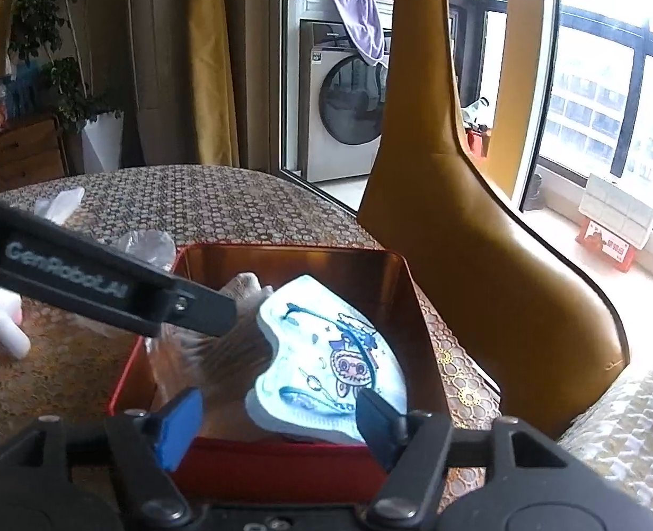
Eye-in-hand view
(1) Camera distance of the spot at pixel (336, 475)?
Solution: Depth: 176 millimeters.
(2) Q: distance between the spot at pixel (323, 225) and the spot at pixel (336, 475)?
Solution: ~342 millimeters
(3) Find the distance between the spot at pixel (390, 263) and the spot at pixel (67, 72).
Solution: Somewhere around 1867 millimeters.
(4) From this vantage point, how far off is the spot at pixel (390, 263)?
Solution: Estimated at 314 millimeters.
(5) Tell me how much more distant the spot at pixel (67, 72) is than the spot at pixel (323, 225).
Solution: About 900 millimeters further away.
